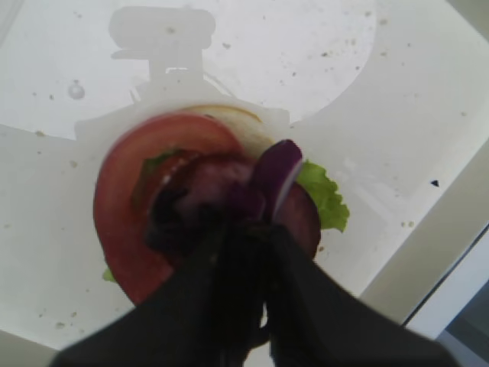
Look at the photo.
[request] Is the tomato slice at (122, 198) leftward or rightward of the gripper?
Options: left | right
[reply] left
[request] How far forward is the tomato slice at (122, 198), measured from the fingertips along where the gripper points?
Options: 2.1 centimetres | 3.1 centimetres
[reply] 2.1 centimetres
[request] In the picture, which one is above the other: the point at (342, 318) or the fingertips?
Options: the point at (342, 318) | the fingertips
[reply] the fingertips
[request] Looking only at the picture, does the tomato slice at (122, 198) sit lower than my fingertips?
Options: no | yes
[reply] no
